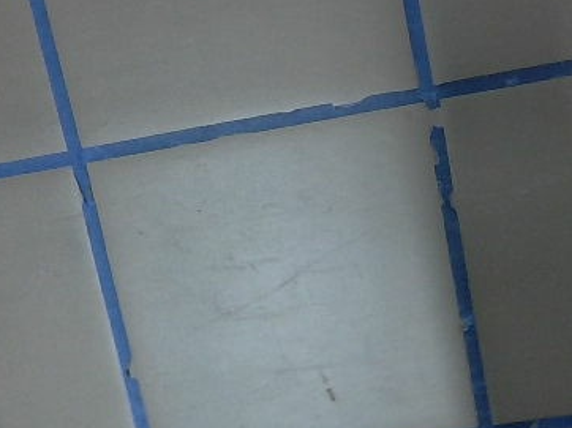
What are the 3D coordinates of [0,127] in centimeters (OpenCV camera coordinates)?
(-18.0, -5.5, 47.8)

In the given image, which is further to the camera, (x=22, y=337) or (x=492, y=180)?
(x=22, y=337)

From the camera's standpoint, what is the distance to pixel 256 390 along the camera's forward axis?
0.50m

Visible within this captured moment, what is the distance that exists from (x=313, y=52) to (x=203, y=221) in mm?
129

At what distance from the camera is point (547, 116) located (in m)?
0.44

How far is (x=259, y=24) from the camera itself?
0.45 metres

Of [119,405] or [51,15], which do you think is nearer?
[51,15]

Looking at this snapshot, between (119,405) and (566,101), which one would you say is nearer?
(566,101)

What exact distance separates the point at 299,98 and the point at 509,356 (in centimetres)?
21.8

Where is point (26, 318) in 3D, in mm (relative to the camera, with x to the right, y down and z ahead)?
(-173, 70, 505)

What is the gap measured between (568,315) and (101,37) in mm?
345

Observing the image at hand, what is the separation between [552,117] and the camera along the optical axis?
1.444 feet

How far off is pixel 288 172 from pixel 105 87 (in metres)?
0.13

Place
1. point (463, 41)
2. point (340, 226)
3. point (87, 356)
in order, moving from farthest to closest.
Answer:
point (87, 356)
point (340, 226)
point (463, 41)

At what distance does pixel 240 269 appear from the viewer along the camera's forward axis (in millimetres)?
482

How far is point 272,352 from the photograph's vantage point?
1.615 ft

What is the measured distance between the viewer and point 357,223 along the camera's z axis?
1.534ft

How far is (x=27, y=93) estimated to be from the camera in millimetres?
472

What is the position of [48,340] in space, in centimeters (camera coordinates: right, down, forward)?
(-16.0, 8.5, 50.7)

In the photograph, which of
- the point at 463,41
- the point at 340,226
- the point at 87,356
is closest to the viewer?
the point at 463,41

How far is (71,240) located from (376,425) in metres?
0.24

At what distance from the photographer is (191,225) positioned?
479mm

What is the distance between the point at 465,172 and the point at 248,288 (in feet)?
0.52
